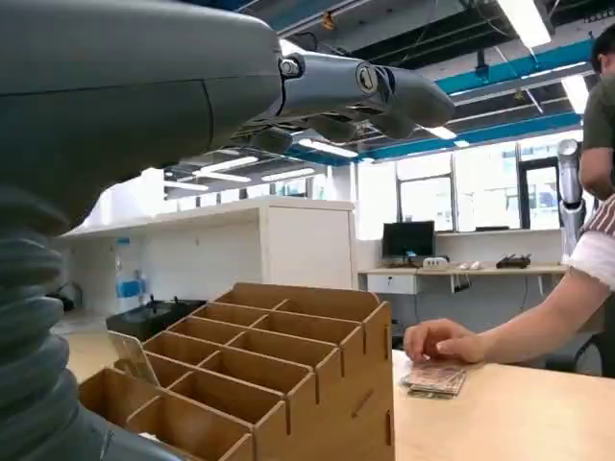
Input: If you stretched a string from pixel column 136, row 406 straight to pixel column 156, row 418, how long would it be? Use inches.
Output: 1.7 inches
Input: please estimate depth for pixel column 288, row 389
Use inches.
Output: 10.3 inches
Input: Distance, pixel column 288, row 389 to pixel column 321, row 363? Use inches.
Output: 1.2 inches
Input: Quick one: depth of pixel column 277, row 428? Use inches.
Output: 8.9 inches
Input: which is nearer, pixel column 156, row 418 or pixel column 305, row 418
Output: Pixel column 305, row 418
